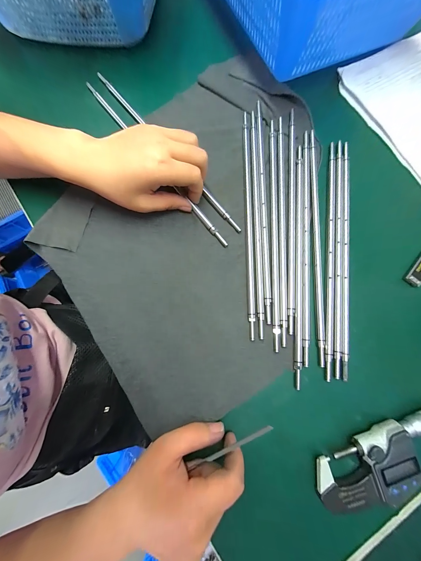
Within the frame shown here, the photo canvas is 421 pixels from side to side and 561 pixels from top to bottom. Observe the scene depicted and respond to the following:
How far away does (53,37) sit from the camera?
10.86 inches

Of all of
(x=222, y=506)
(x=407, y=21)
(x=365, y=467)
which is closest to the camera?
(x=222, y=506)

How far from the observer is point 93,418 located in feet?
1.080

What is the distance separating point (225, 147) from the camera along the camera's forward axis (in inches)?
10.66

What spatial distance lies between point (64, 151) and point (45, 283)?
0.234 m

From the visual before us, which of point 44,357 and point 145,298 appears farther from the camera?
point 44,357

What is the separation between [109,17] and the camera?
253 millimetres

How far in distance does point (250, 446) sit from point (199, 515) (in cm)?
7.7

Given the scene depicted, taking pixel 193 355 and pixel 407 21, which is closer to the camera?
pixel 193 355

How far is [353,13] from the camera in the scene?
223 mm

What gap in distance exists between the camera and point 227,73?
289mm

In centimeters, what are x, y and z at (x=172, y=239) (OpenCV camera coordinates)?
(-4.4, -4.8, 24.8)

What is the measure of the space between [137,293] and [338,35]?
14.74 inches

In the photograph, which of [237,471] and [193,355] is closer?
[237,471]

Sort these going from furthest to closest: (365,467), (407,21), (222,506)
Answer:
1. (407,21)
2. (365,467)
3. (222,506)

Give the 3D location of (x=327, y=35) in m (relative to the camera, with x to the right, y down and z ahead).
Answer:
(0.131, -0.274, 0.238)

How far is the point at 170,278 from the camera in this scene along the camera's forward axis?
236mm

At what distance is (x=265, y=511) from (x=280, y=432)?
0.222ft

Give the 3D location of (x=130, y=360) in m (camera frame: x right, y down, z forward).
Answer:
(-0.083, 0.083, 0.221)

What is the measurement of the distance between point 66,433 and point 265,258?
0.366 m

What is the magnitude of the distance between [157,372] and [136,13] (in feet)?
1.432

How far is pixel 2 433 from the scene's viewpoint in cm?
19.0

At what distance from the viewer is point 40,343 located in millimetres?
277
